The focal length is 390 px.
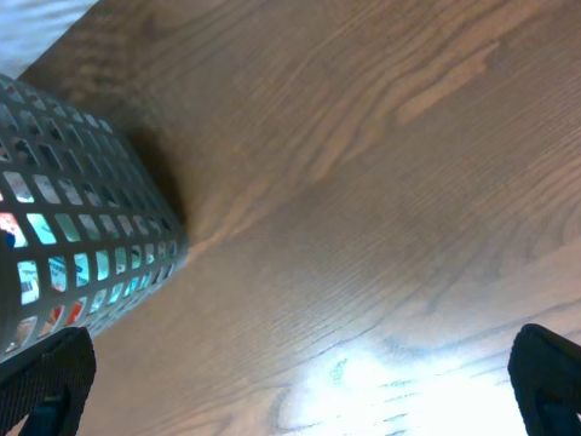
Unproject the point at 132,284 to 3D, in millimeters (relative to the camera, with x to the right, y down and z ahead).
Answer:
(-145, 61, 367)

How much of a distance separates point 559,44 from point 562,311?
0.826ft

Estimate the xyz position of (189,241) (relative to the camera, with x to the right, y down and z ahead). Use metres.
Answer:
(-0.122, 0.029, 0.483)

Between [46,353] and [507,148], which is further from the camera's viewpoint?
[507,148]

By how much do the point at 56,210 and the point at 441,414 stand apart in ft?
1.321

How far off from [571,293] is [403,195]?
0.595 feet

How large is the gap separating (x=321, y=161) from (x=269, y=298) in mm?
166

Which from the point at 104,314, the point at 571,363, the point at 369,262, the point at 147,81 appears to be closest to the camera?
the point at 571,363

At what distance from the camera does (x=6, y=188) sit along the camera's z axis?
254 mm

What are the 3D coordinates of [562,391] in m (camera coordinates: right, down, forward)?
(0.052, 0.033, 0.073)

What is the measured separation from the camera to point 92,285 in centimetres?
30.0

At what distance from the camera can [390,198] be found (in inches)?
16.03

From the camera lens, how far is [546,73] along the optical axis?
0.358 m

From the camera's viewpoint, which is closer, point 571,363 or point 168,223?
point 571,363

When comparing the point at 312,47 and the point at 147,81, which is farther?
the point at 147,81

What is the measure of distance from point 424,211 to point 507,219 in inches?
3.10

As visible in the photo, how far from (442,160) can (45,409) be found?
0.380 m

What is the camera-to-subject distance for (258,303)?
0.458m

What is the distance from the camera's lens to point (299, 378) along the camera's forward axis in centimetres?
44.6

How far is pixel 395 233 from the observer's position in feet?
1.336

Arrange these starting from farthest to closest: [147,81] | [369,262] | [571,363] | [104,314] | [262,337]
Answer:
[147,81] > [262,337] > [369,262] > [104,314] > [571,363]

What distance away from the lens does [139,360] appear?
1.677ft

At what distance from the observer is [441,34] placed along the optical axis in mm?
386
